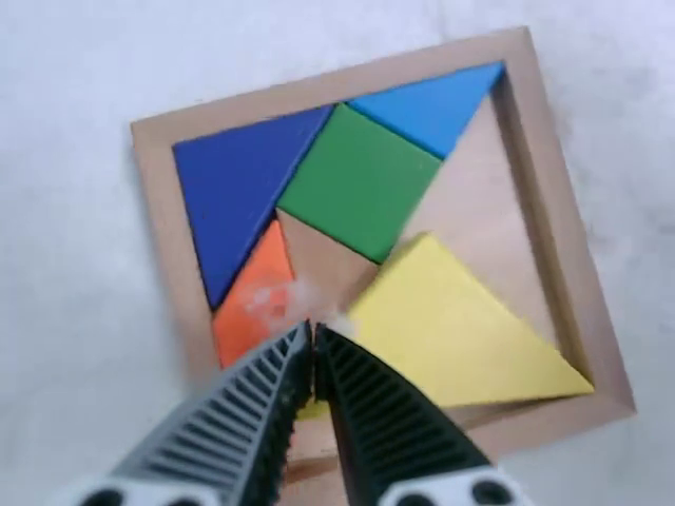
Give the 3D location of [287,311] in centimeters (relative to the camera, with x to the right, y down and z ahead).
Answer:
(-1.1, 1.8, 13.0)

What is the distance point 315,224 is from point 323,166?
0.052 feet

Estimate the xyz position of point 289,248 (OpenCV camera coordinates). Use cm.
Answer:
(-1.0, 0.0, 13.1)

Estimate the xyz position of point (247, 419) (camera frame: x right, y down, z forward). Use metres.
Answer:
(-0.016, 0.034, 0.095)

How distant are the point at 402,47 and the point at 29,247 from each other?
12.2 centimetres

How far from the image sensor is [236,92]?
0.14 metres

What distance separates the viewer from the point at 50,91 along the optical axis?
0.14 meters

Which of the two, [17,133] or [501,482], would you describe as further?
[17,133]

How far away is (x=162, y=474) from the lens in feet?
0.27

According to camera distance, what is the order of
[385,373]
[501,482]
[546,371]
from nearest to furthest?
1. [501,482]
2. [385,373]
3. [546,371]

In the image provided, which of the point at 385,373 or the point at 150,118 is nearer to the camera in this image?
the point at 385,373

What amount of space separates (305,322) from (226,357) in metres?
0.02

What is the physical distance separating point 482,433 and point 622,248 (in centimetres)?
6.6

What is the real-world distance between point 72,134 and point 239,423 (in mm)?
100

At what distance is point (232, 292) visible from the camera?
13.0 cm

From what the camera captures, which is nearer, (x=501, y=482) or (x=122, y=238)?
(x=501, y=482)

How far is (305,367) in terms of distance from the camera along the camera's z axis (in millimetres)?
124

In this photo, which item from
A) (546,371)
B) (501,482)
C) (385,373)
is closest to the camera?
(501,482)

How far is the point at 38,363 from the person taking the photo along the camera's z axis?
0.14 metres

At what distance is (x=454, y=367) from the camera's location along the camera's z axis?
0.13 m

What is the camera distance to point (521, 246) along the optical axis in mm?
136

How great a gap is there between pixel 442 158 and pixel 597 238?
0.168ft

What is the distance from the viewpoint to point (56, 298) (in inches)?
5.44
